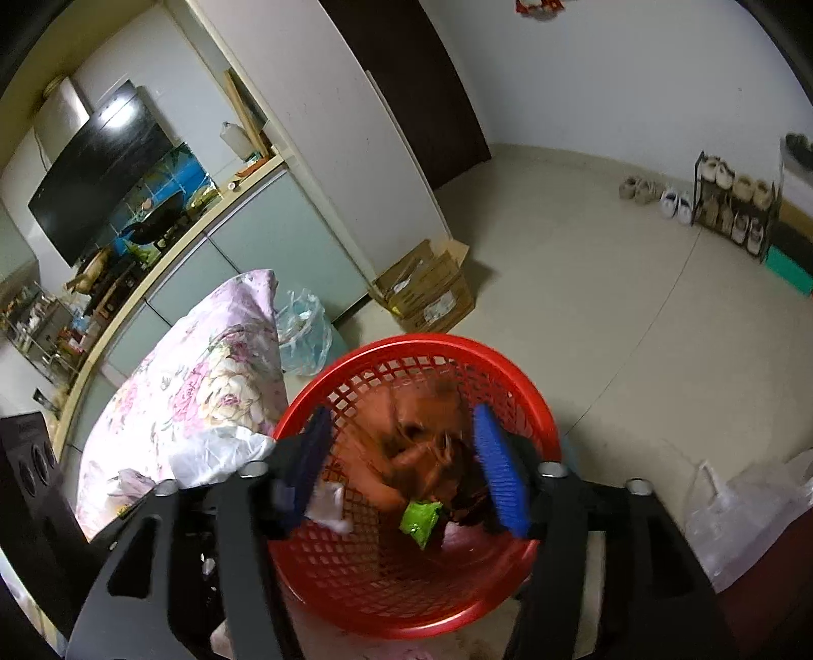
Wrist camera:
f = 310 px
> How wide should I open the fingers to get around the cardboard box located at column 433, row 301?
0.280 meters
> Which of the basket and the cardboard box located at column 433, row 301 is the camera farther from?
the cardboard box
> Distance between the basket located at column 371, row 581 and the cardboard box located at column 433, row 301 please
0.896 meters
